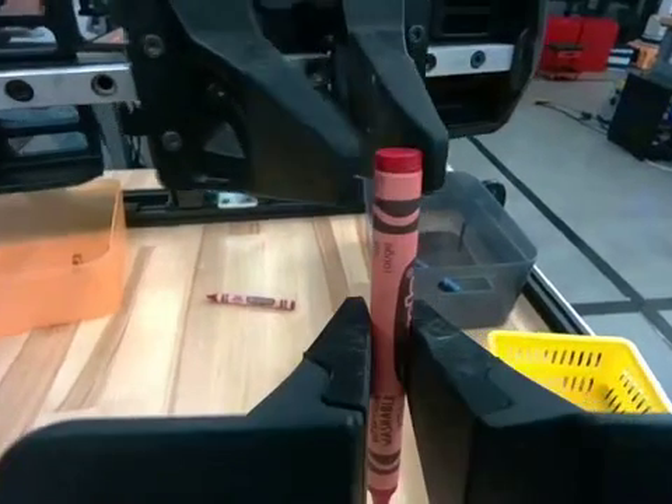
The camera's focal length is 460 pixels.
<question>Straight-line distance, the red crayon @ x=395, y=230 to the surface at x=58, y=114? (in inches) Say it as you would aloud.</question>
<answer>five inches</answer>
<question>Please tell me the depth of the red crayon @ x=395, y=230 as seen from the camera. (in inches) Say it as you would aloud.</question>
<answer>three inches</answer>
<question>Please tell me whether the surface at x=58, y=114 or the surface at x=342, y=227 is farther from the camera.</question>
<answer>the surface at x=342, y=227</answer>
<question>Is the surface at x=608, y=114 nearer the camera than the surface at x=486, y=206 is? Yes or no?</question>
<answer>no</answer>
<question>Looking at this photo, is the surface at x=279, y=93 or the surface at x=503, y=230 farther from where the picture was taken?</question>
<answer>the surface at x=503, y=230</answer>
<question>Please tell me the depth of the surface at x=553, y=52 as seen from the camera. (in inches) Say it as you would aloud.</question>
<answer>one hundred seventy inches</answer>
